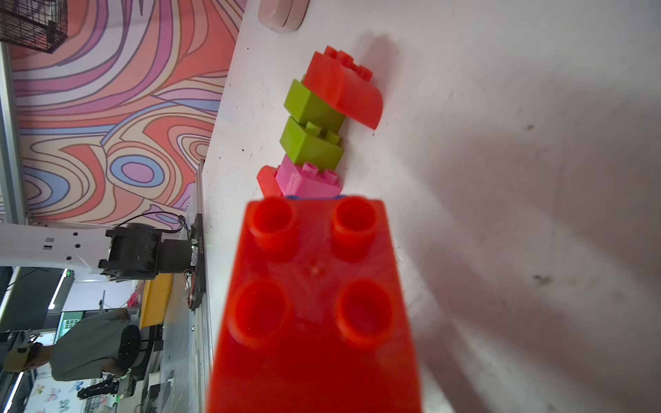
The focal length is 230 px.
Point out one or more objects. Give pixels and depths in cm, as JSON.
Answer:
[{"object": "pink case", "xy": [282, 14], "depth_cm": 23.3}]

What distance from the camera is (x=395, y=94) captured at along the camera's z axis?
12.8cm

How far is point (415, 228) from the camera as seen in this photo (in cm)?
10.7

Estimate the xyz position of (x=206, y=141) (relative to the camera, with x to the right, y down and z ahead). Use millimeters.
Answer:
(-327, -174, 664)

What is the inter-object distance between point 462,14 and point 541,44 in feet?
0.126

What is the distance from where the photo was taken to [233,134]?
0.412 m

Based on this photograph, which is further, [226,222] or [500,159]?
[226,222]

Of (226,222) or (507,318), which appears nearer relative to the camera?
(507,318)

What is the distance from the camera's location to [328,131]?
15.7 cm

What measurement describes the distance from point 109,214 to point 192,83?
1.456 ft

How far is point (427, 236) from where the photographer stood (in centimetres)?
10.2

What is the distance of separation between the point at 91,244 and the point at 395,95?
49.4cm

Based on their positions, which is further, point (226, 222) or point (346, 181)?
point (226, 222)

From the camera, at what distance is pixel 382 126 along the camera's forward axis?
0.133 meters

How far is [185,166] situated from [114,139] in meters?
0.163

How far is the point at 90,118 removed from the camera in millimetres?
534

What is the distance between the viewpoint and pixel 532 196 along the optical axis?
7.5 cm

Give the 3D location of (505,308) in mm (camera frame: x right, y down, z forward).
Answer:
(62, 32, 77)
